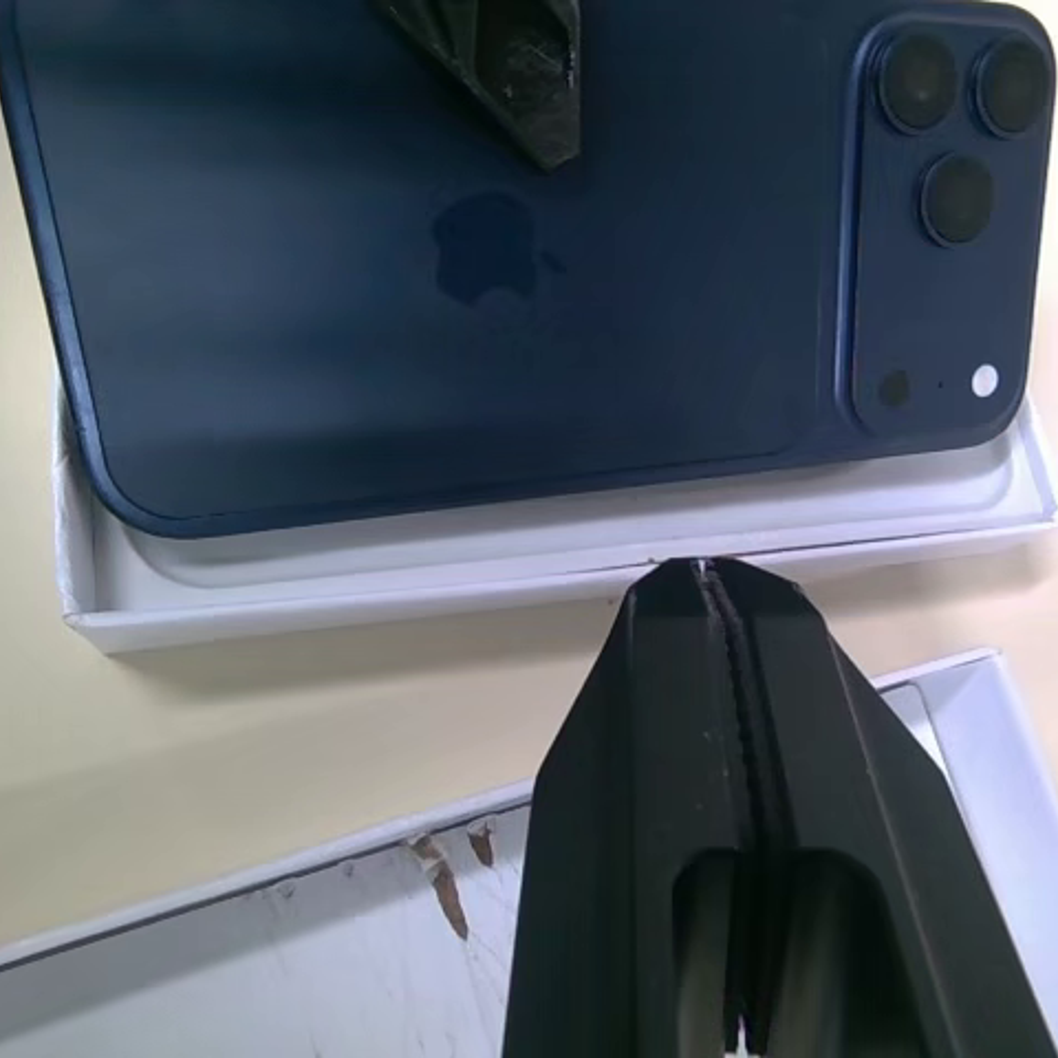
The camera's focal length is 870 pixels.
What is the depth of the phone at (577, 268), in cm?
14.0
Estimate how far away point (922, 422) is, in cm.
16.2
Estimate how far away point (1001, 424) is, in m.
0.17
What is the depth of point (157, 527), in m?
0.12
